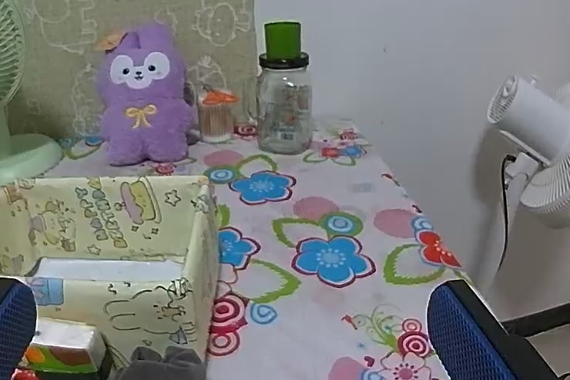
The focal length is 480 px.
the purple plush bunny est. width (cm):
12.2
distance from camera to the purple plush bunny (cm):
68.3
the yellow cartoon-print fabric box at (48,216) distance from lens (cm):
42.9
